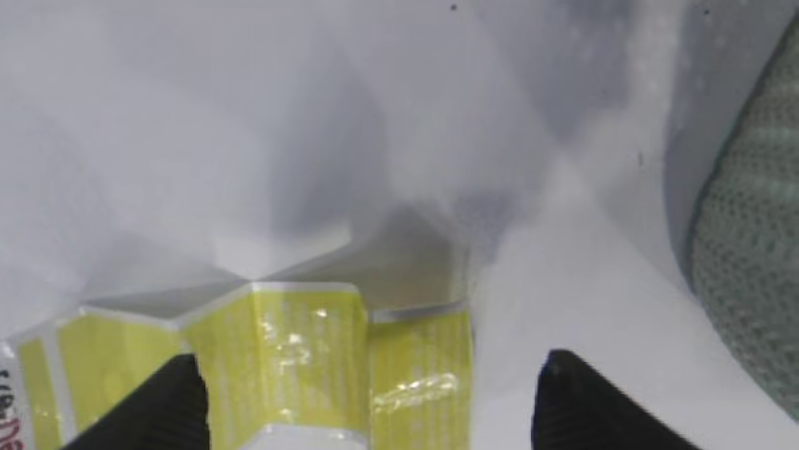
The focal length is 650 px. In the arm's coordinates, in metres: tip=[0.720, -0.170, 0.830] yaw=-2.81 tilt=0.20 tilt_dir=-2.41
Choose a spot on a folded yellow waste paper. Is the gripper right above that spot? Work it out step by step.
Folded yellow waste paper: at (307, 354)
Spot straight below the gripper: (357, 341)
Gap right in the image ≈ -0.008 m
Gap up in the image ≈ -0.012 m
Image right, in the arm's axes = (cos(yaw), sin(yaw)) = (cos(-2.81), sin(-2.81)) = (-0.946, -0.326)
Image up, in the arm's axes = (-sin(yaw), cos(yaw)) = (0.326, -0.946)
Move = gap right * image right + gap up * image up = -0.008 * (-0.946, -0.326) + (-0.012) * (0.326, -0.946) = (0.004, 0.014) m
Target = tip + move = (0.720, -0.170) + (0.004, 0.014) = (0.724, -0.156) m
Distance to move = sqrt(0.004^2 + 0.014^2) = 0.015 m
Lined up (within 0.02 m)? 0.015 < 0.02, so yes
